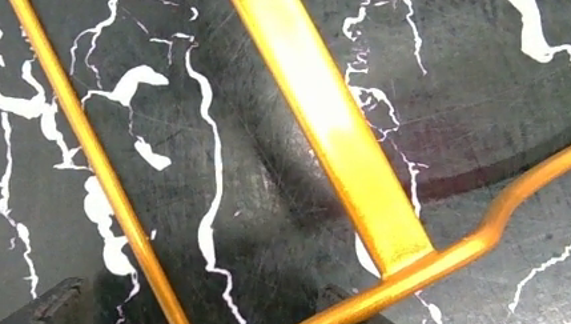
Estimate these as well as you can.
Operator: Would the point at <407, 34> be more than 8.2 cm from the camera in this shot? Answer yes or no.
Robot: Yes.
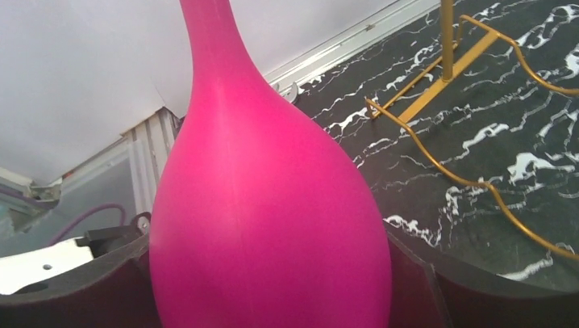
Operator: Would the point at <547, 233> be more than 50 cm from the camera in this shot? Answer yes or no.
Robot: No.
